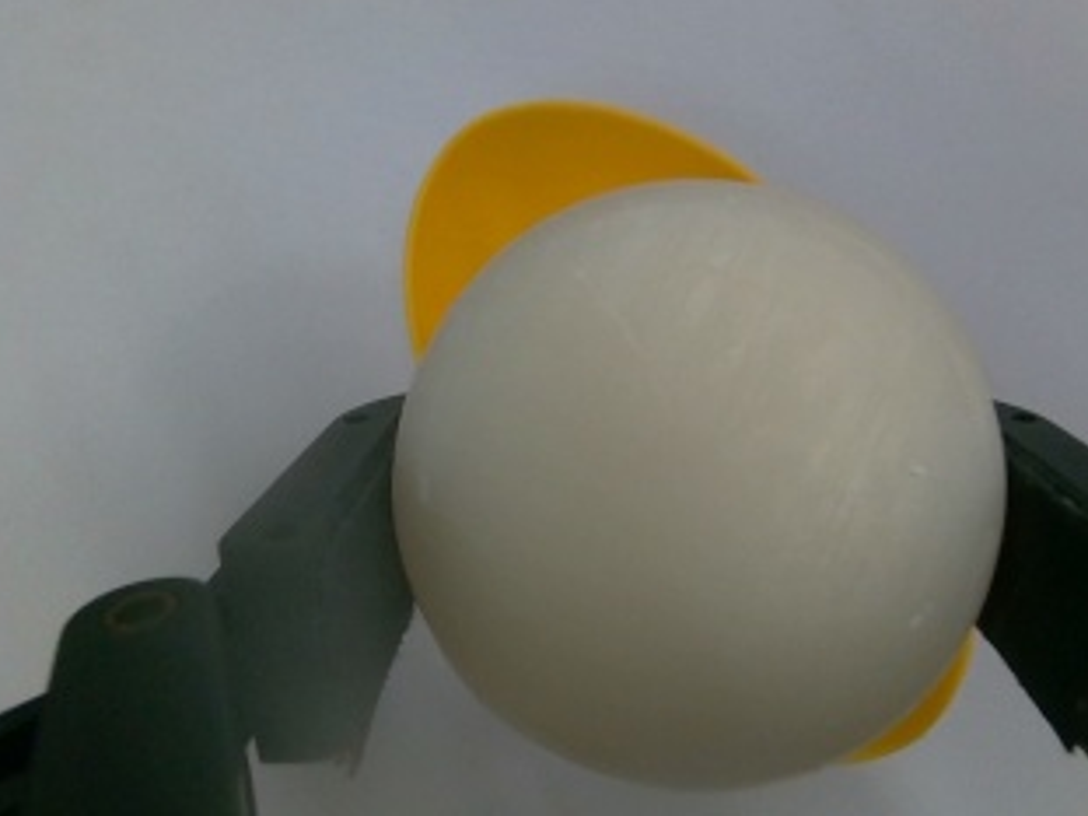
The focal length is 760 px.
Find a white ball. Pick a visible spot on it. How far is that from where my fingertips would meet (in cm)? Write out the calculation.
Where the fingertips would meet: at (674, 439), depth ≈ 11.2 cm
White ball: at (701, 457), depth ≈ 6.4 cm
Ahead = object depth - fingertip depth = 6.4 - 11.2 = -4.8 cm
Right of the fingertips ≈ -0.2 cm
Down from the fingertips ≈ -0.1 cm
Straight-line distance = √(ahead² + right² + down²) = √((-4.8)² + (-0.2)² + (-0.1)²) = 4.8 cm
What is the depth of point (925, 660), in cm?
6.9
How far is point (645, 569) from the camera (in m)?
0.065
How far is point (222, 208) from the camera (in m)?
0.194
